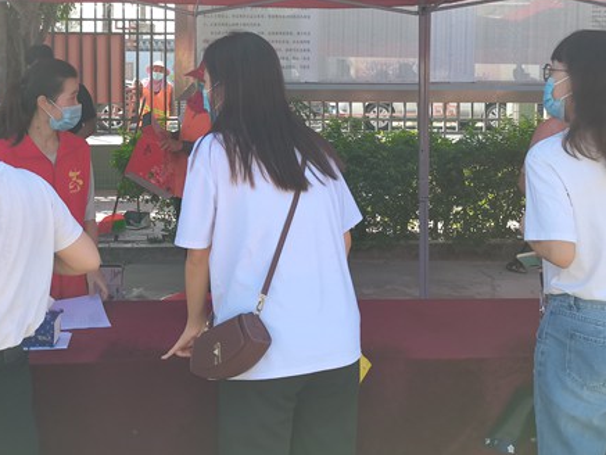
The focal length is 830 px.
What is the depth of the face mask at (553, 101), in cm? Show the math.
Endpoints: (553, 77), (553, 118)
Real size ≈ 10.4 cm
Apparent size = 118 - 77 = 41 px
Depth = focal length · real size / apparent size = 830 · 10.4 / 41 = 210.5 cm
